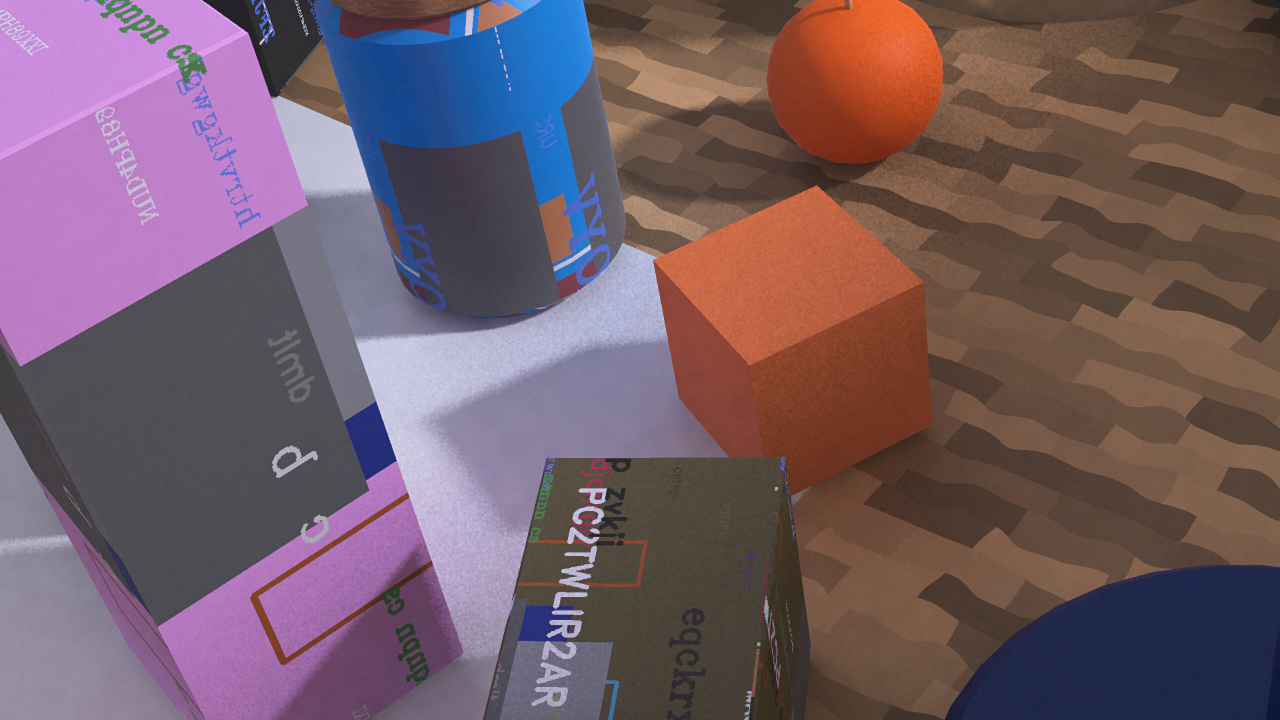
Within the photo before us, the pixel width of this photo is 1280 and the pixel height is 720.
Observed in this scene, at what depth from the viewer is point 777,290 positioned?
49.0 centimetres

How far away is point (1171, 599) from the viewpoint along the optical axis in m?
0.441

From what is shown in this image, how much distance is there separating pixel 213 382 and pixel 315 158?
0.978ft

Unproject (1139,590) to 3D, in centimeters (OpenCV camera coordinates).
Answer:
(12.5, 5.8, 44.4)

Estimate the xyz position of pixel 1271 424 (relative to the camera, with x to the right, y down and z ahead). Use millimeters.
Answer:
(179, 18, 502)

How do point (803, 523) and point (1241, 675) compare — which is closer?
point (1241, 675)

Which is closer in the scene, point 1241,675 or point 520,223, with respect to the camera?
point 1241,675

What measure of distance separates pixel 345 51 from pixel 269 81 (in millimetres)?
189

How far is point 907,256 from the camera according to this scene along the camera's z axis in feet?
1.902

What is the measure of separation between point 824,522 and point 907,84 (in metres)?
0.165

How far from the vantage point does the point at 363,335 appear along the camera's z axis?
0.589 meters

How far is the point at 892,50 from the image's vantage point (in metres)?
0.583

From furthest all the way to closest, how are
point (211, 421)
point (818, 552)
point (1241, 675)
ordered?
point (818, 552) → point (1241, 675) → point (211, 421)

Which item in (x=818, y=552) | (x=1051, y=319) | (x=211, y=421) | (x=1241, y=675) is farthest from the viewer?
(x=1051, y=319)

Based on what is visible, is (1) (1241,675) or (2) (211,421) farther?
(1) (1241,675)

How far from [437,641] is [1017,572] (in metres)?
0.156

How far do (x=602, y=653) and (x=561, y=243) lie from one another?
0.686 feet

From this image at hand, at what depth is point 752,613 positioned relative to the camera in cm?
38.5

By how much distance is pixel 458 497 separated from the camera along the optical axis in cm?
52.7

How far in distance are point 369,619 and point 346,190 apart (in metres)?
0.241

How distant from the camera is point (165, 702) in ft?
1.596

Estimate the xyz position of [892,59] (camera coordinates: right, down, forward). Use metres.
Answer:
(0.083, -0.099, 0.582)

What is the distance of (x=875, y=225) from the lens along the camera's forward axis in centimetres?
59.4
